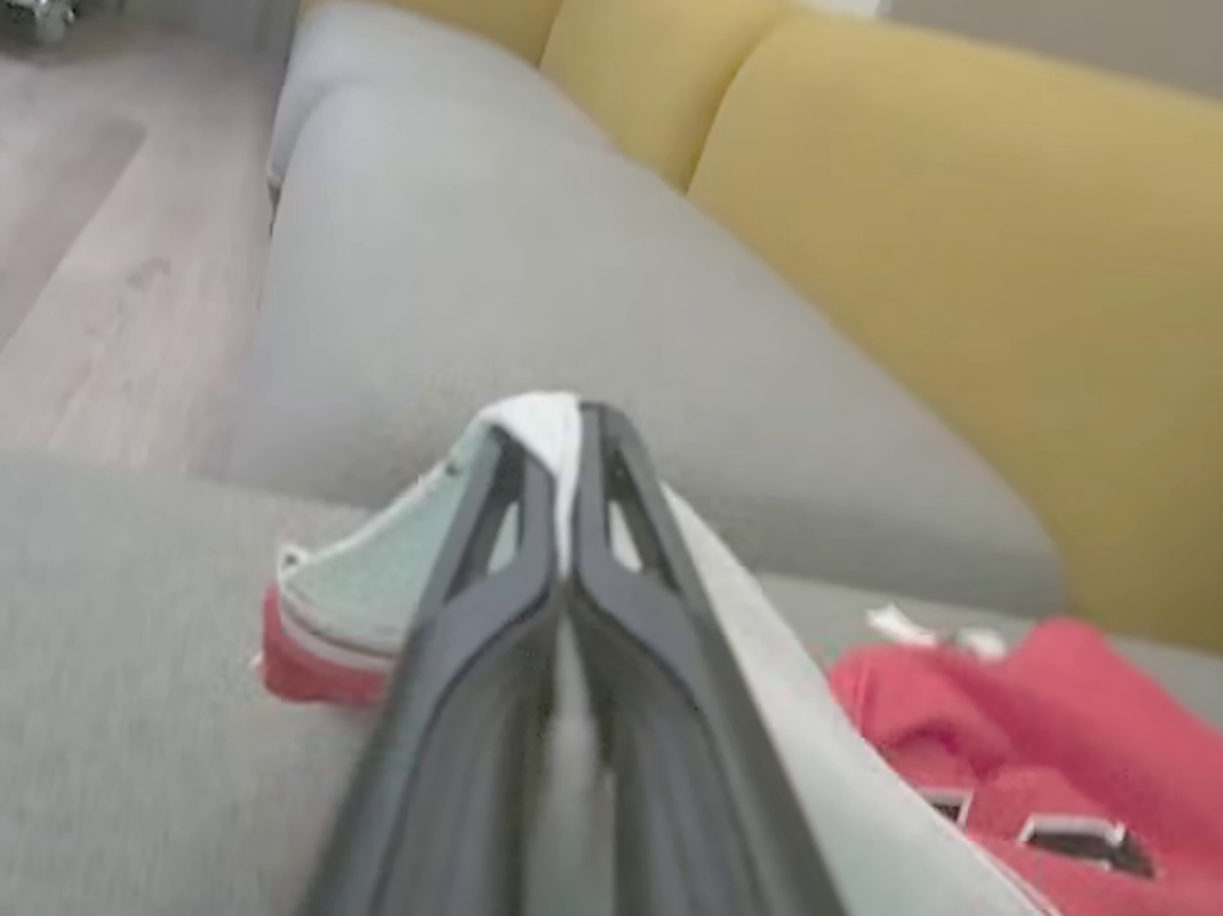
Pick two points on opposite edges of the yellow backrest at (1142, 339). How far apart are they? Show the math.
Actual size ≈ 41.4 cm
Opposite edges: (1068, 581), (1215, 104)
Size in pixels = √((1215 − 1068)² + (581 − 104)²) = 499 px
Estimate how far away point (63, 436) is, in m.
1.05
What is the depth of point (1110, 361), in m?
0.82
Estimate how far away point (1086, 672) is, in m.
0.43
